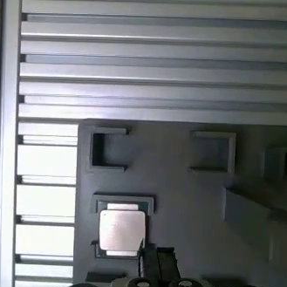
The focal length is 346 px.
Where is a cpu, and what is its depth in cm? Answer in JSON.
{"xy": [120, 231], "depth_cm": 31.8}
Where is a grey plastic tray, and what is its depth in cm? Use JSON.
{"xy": [189, 188], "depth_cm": 33.1}
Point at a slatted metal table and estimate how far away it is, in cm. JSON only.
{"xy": [181, 48], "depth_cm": 33.3}
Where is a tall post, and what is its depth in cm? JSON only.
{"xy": [260, 218], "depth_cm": 22.2}
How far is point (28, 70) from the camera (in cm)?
33.6
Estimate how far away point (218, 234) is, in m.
0.332
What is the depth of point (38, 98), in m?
0.337
